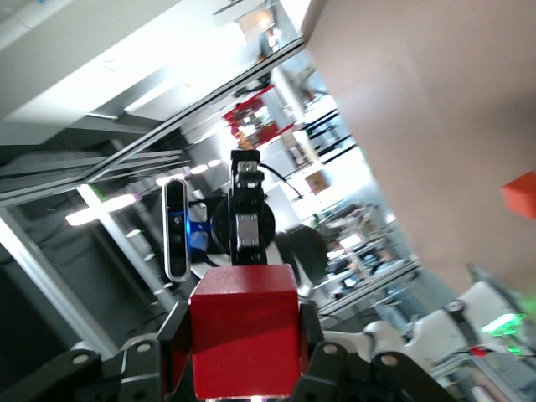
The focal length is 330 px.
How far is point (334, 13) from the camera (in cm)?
90.0
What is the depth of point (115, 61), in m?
2.705
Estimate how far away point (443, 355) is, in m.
0.889
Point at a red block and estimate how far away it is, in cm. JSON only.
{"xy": [520, 192], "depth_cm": 49.8}
